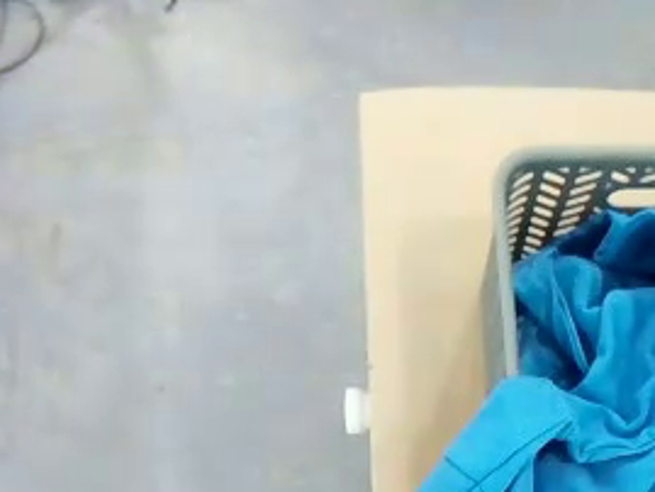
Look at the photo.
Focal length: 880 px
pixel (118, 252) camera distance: 1.48m
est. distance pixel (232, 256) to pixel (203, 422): 0.28m
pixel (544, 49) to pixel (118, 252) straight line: 0.84m
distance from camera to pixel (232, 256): 1.46m
